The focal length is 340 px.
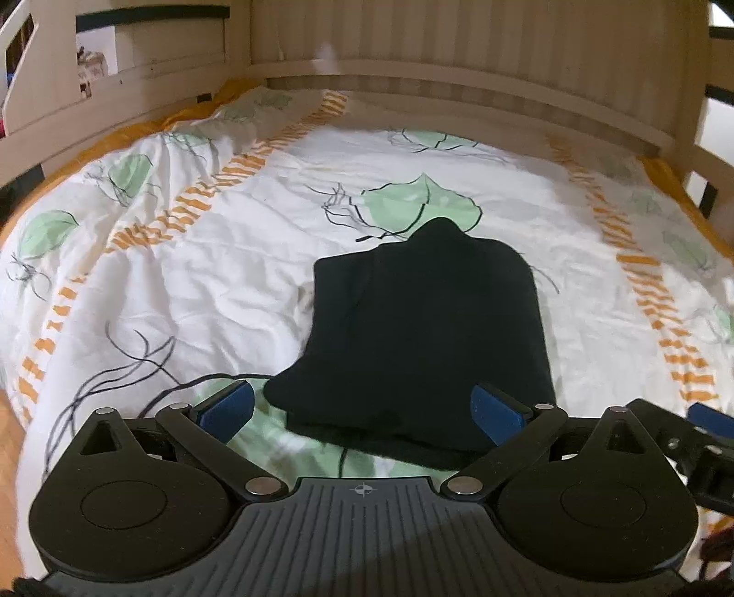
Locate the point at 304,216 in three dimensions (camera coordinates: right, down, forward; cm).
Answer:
(-9.3, -14.2, 51.6)

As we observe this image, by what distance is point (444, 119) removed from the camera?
3.270 feet

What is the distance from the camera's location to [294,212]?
526 millimetres

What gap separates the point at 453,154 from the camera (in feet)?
2.552

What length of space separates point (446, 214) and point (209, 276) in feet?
1.268

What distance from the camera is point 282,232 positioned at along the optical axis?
478 millimetres

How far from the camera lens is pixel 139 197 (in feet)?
1.757

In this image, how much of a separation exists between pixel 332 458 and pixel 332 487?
7.15 inches

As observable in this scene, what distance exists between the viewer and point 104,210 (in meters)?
0.468

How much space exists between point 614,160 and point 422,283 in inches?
43.83

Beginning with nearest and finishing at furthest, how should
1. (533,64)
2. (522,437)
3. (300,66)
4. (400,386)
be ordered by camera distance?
(522,437)
(400,386)
(533,64)
(300,66)

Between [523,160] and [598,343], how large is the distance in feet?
2.123

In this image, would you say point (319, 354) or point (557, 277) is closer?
point (319, 354)

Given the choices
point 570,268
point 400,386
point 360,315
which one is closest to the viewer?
point 400,386

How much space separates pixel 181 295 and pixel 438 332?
287 mm

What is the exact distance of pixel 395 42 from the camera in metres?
0.984

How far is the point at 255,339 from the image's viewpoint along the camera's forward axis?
0.311m

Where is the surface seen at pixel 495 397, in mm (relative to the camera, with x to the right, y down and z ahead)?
(48, 33, 117)

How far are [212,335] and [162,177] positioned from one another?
517 mm

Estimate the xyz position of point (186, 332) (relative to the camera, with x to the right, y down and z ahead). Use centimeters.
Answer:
(-16.2, 2.2, 28.1)

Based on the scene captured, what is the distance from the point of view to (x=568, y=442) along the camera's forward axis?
0.265ft
